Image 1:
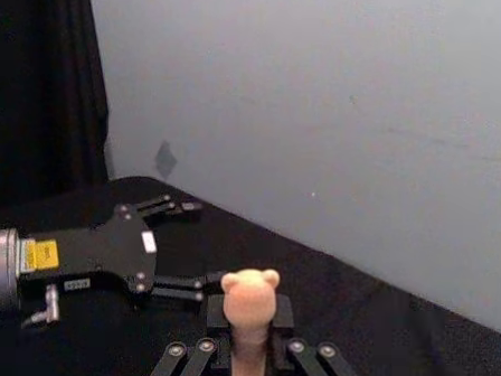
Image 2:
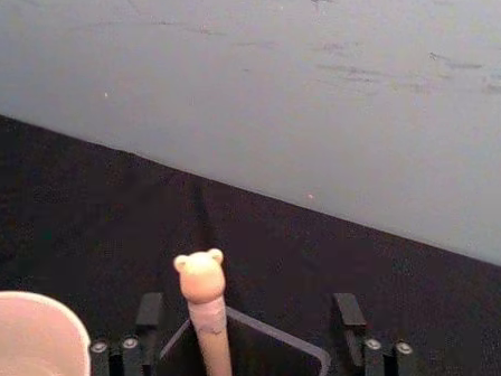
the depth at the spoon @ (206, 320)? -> It's roughly 18.4 cm from the lens.
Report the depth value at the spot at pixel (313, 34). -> Looks like 41.2 cm.
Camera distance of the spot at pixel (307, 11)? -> The depth is 40.4 cm.
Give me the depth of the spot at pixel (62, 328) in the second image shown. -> Estimated at 26.6 cm.
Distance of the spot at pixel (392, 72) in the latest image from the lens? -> 39.8 cm, roughly.
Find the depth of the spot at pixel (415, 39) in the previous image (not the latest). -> Around 43.5 cm.
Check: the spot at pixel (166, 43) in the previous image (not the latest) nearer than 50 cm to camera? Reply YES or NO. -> NO
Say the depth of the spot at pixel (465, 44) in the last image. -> The spot at pixel (465, 44) in the last image sits about 36.2 cm away.
